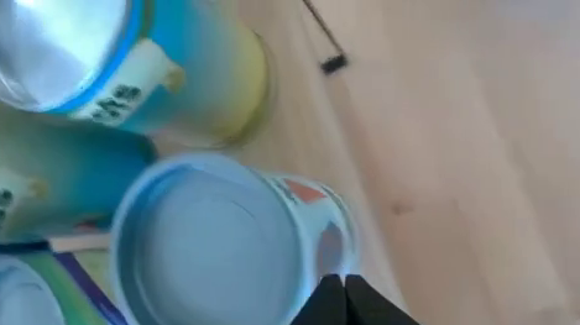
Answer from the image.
Would the grey-topped can at (212, 267) remain out ahead of the end effector after it moves 3.2cm forward? Answer: No.
How far left or right of the fingertips is the grey-topped can at (212, 267)? Reply in plain English. Answer: With respect to the gripper tips, the lateral displacement of the grey-topped can at (212, 267) is 4.2cm left.
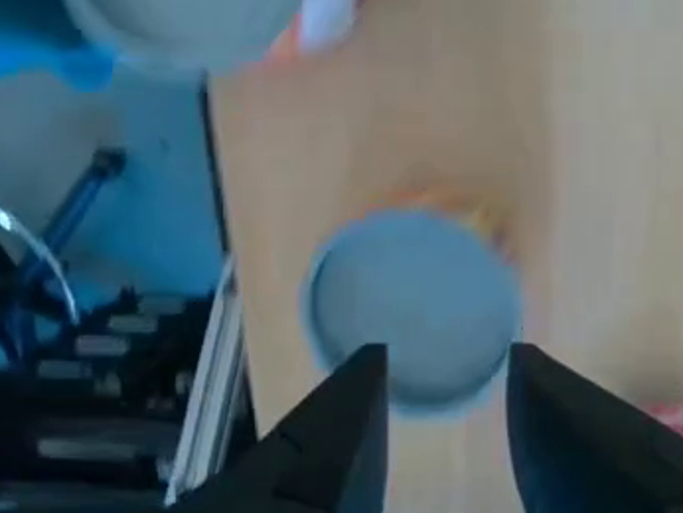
Would the can at (413, 306) remain out ahead of the end effector after it moves 4cm forward? Answer: Yes.
How far left or right of the fingertips is the can at (413, 306)? Reply in plain English. Answer: With respect to the gripper tips, the lateral displacement of the can at (413, 306) is 0.6cm left.
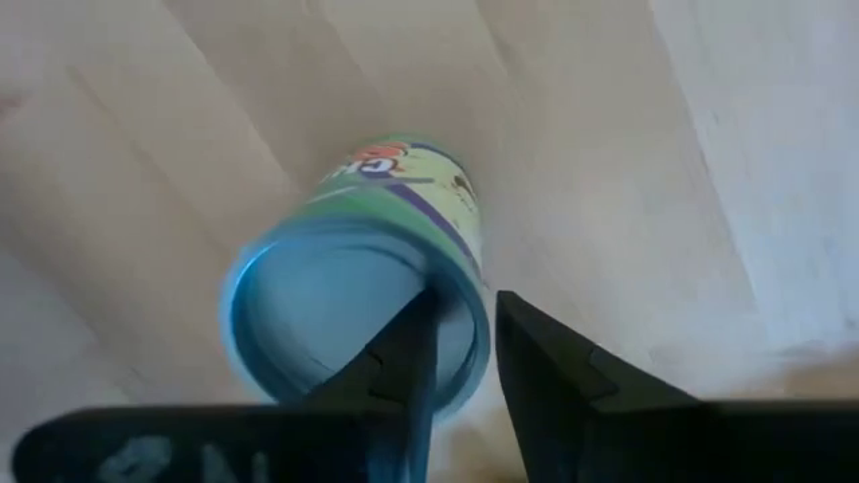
How far left or right of the fingertips is the can at (357, 290)? Reply in plain English. Answer: With respect to the gripper tips, the lateral displacement of the can at (357, 290) is 2.9cm left.
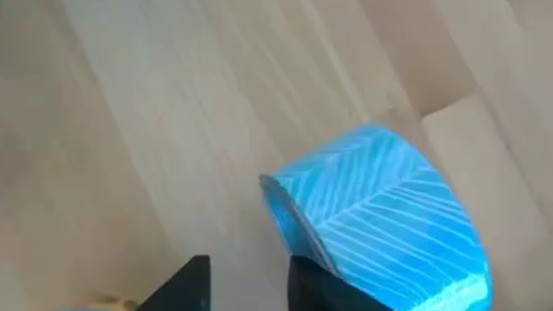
How far left or right of the fingertips is the blue-striped can at (383, 230)? Reply in plain English. Answer: With respect to the gripper tips, the lateral displacement of the blue-striped can at (383, 230) is 2.6cm right.
